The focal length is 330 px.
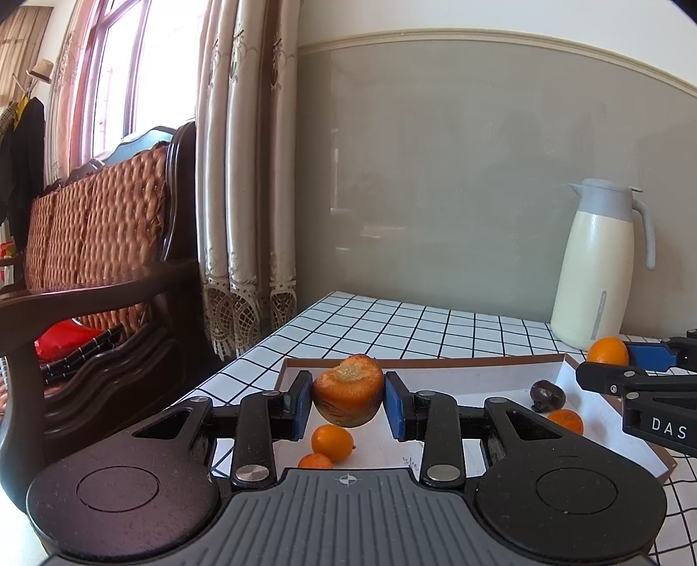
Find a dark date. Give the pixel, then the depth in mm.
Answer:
(546, 395), 287 mm

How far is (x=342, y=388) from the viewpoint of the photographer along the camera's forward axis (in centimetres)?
13.7

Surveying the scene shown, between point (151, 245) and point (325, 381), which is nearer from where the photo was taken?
point (325, 381)

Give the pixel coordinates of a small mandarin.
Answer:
(566, 420)

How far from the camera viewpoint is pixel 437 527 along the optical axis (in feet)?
0.149

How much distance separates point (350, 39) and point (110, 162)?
84.8 centimetres

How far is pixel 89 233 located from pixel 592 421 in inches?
50.42

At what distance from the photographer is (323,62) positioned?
57.8 centimetres

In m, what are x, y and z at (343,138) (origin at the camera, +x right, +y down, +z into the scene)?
(-0.010, -0.337, 0.615)

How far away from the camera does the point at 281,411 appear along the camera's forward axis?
0.336 ft

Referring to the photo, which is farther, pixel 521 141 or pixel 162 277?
pixel 162 277

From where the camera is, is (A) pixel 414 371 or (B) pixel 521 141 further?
(B) pixel 521 141

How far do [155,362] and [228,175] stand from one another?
0.432 m

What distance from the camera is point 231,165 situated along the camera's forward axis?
21.59 inches

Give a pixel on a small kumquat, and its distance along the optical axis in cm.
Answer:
(333, 442), 24.1 cm

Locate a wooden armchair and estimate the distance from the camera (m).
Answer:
(100, 270), 0.740 m

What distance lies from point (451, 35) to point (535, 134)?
263mm

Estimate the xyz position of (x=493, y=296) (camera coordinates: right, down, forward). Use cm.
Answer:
(28.3, -0.9, 59.4)

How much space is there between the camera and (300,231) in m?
0.708

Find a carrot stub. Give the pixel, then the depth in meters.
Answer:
(314, 461), 0.218 meters

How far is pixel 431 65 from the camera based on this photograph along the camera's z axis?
0.506 metres

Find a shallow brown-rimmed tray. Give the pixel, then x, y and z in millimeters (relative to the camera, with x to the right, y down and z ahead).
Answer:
(435, 361), at (91, 63, 329)

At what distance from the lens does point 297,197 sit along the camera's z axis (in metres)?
0.689
